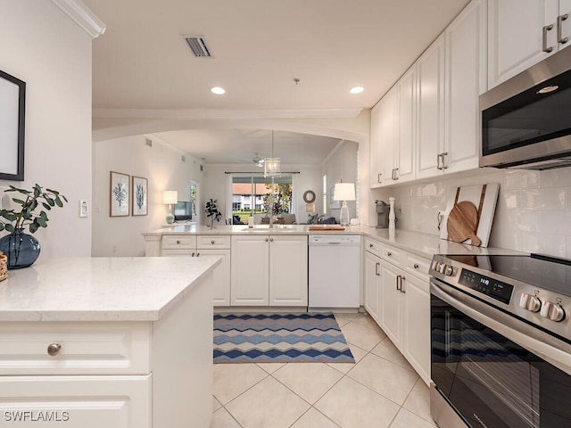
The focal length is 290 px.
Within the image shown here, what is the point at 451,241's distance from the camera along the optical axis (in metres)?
2.09

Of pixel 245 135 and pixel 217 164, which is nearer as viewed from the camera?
pixel 245 135

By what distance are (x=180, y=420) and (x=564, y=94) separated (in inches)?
70.2

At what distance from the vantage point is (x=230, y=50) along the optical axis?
222 centimetres

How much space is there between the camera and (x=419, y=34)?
2.00 metres

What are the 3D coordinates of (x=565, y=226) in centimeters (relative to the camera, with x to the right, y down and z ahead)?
(137, 6, 139)

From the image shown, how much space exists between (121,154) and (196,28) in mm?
3820

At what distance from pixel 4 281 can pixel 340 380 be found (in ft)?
6.29

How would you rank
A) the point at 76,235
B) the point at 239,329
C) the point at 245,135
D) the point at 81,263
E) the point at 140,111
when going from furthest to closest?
1. the point at 245,135
2. the point at 140,111
3. the point at 239,329
4. the point at 76,235
5. the point at 81,263

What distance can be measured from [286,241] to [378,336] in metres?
1.31

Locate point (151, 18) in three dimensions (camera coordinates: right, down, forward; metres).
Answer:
(-0.87, -1.27, 1.85)

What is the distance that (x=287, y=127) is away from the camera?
3.63 metres

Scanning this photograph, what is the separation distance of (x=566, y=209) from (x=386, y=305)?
1.42 meters

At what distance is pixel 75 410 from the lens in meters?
0.78

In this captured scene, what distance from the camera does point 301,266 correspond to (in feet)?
10.5

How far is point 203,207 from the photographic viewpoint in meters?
9.65

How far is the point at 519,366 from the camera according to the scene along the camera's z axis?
0.97 m

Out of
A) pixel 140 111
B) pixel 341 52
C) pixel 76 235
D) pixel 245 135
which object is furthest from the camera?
pixel 245 135

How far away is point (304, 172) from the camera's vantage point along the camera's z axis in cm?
990

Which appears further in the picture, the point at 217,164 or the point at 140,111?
the point at 217,164

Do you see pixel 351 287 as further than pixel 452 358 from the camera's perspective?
Yes

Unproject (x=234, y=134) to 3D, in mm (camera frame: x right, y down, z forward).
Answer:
(-1034, -1610, 5746)

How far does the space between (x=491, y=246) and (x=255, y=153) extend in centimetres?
658
